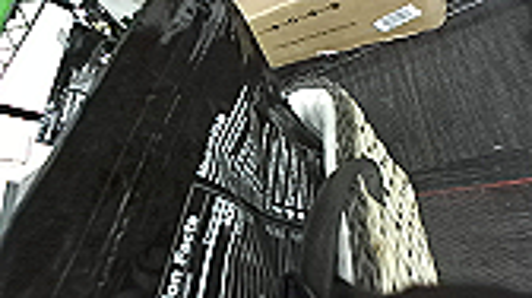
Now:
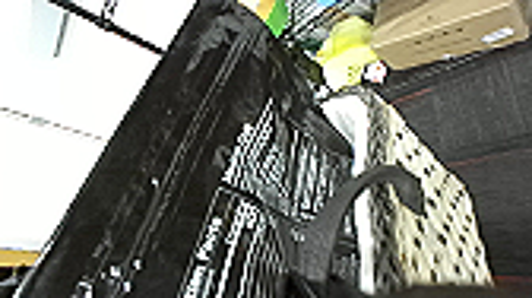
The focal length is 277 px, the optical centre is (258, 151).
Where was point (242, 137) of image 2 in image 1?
moved
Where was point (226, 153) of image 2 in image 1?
moved
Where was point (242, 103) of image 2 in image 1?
moved
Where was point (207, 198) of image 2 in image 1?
moved
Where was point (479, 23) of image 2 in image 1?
out of view
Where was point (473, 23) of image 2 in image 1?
out of view
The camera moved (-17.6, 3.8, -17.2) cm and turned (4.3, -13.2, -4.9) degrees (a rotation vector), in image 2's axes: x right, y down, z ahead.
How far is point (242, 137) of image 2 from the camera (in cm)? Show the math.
Same point in image 1: it moved, so can't triangulate
Depth ≈ 18.8 cm
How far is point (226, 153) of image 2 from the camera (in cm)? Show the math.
Same point in image 1: it moved, so can't triangulate
Depth ≈ 17.8 cm
